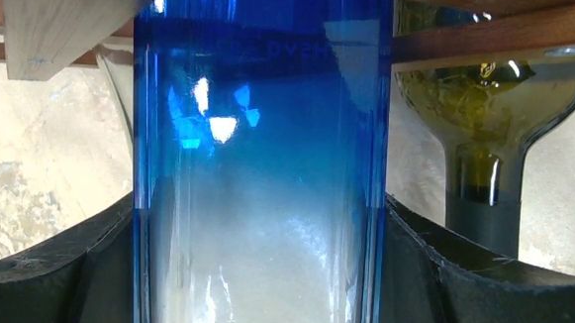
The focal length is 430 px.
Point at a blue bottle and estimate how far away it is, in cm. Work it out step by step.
Pixel: (264, 45)
Endpoints: (136, 163), (385, 163)
Size in the image = 385 - 136 = 249 px
Physical size ≈ 6.1 cm
Distance from the camera = focal length * physical size / size in the image = 430 * 6.1 / 249 = 10.5 cm
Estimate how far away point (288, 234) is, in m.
0.106
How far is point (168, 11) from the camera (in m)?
0.095
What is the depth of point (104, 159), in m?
0.320
